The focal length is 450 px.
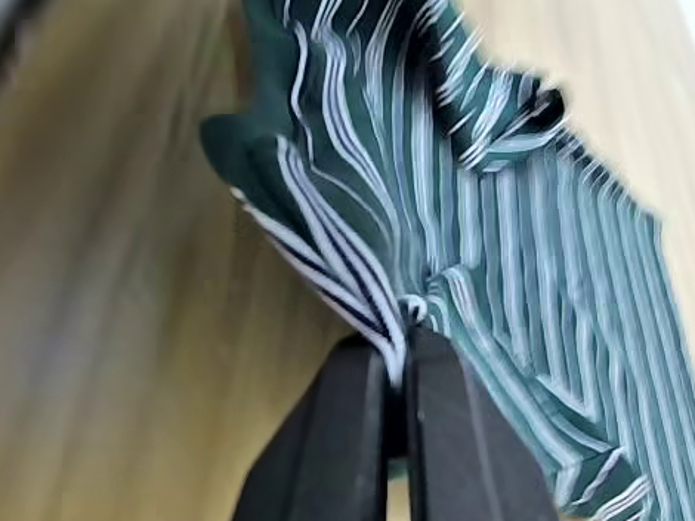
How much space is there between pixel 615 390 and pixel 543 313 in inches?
2.81

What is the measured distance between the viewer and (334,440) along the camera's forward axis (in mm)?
63

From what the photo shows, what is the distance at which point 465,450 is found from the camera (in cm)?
6.0

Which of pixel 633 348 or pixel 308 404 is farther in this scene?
pixel 633 348

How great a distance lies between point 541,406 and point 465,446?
19.2 cm

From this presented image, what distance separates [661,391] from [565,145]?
0.616 feet

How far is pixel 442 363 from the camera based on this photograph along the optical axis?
7.4 cm

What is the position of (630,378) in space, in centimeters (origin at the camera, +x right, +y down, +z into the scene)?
(18.2, 7.6, 28.1)

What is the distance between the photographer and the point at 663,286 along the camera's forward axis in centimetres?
36.6

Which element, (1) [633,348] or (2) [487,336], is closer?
(2) [487,336]

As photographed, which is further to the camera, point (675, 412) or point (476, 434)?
point (675, 412)

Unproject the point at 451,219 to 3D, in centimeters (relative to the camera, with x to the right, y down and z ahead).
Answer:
(5.5, -2.1, 23.7)

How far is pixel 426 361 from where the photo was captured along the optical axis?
0.244 ft

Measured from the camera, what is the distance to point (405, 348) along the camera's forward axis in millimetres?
79

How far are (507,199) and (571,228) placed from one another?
0.217 feet

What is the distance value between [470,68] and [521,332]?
0.161 m

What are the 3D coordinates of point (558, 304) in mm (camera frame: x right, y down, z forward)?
(126, 26, 267)

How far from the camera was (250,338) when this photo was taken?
168mm

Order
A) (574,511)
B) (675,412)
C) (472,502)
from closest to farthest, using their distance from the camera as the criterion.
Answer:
(472,502) < (574,511) < (675,412)

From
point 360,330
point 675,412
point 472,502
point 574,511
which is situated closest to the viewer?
point 472,502

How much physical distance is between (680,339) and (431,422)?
38.3 cm

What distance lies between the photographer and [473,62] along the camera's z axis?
0.284m

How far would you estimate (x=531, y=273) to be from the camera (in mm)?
262
